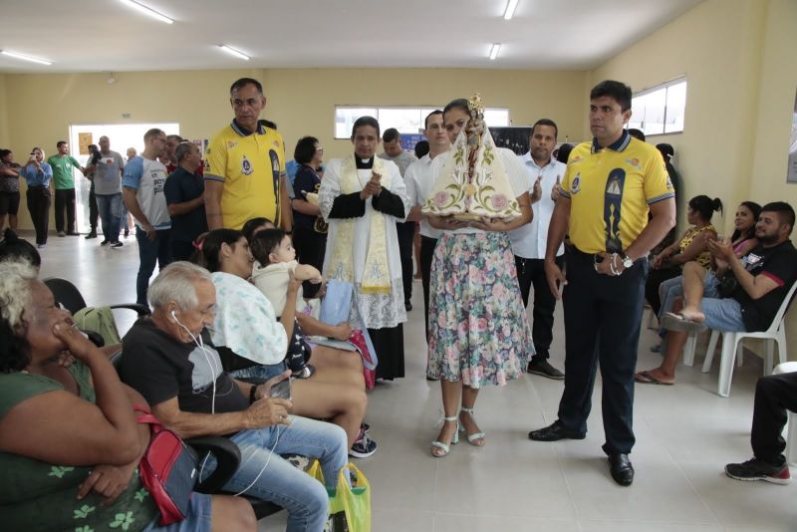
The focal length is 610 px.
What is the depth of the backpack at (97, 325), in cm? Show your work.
Endpoints: (75, 324), (116, 324)
True size ≈ 15.6 cm
Apparent size = 116 - 75 = 41 px
Distance from the camera = focal length · true size / apparent size = 610 · 15.6 / 41 = 232.1 cm
